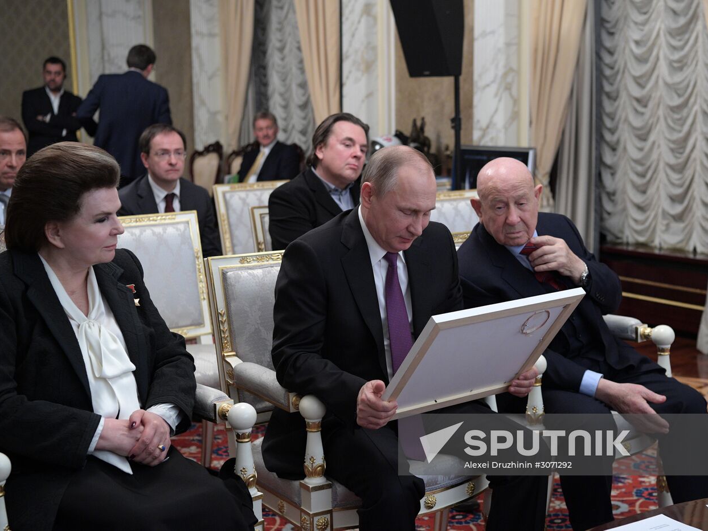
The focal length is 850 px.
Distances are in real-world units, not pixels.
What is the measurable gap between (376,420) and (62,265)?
2.66 ft

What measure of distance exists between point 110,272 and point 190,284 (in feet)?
4.01

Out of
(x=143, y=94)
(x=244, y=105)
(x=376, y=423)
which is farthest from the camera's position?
(x=244, y=105)

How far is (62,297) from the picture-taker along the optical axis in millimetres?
1956

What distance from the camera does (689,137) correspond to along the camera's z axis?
537 centimetres

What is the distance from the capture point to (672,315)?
17.6 feet

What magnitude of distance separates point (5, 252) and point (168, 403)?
1.66 ft

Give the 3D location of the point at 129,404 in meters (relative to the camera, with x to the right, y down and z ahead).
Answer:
(-0.52, 0.32, 2.00)

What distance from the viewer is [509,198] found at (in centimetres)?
259

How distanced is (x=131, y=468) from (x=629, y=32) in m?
4.81

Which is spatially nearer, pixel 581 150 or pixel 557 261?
pixel 557 261

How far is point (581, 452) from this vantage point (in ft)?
8.00

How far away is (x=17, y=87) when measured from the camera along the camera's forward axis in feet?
31.6

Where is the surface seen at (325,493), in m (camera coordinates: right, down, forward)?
(-0.07, 0.56, 2.08)

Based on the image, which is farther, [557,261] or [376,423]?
[557,261]

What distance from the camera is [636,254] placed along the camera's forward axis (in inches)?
222

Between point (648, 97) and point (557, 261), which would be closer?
point (557, 261)

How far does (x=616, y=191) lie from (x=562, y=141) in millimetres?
522

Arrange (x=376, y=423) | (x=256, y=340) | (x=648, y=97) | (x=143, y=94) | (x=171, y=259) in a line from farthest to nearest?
(x=143, y=94) > (x=648, y=97) > (x=171, y=259) > (x=256, y=340) > (x=376, y=423)

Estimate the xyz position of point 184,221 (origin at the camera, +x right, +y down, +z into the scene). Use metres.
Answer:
(-0.66, -0.17, 3.32)

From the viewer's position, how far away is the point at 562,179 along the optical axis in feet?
19.6

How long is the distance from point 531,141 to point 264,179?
96.6 inches

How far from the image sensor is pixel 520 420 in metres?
2.45
